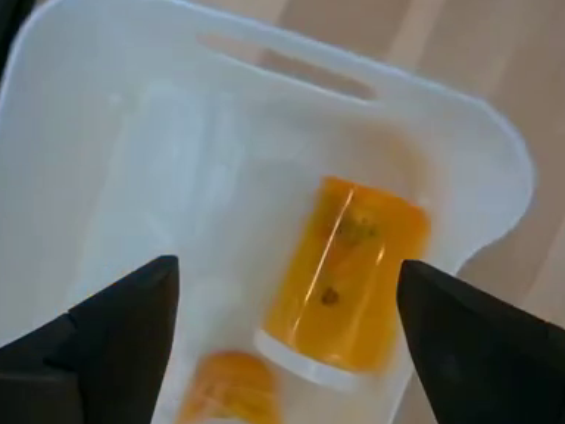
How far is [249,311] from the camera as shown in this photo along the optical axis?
0.198m

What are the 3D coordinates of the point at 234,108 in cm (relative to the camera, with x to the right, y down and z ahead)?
(-2.0, -4.2, 19.1)

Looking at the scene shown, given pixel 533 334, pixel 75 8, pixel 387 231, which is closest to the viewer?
pixel 533 334

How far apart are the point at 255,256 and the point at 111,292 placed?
11.4 centimetres

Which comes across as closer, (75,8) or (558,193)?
(75,8)

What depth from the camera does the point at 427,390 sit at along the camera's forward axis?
0.311ft

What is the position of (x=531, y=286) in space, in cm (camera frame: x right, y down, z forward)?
(10.2, 3.0, 20.4)

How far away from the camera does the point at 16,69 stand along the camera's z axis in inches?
4.45

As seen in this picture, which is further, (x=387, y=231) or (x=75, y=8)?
(x=387, y=231)

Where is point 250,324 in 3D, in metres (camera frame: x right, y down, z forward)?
(-0.014, 0.047, 0.198)

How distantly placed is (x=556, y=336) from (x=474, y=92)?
0.146 meters

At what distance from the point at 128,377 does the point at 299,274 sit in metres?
0.123

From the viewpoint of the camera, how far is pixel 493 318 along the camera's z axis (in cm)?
7.7

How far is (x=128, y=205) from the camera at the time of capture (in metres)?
0.192

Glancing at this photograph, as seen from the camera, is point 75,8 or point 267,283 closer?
point 75,8

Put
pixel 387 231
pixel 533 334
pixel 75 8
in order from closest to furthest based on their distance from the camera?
pixel 533 334
pixel 75 8
pixel 387 231

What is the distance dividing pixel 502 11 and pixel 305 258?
127 millimetres

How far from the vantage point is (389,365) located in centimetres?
20.4

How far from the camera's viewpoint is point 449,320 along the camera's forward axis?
0.086 metres

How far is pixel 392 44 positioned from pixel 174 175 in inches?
4.05

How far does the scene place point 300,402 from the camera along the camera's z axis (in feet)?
0.657

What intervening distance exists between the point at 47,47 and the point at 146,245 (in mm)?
94

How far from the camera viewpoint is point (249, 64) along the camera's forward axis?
7.51 inches
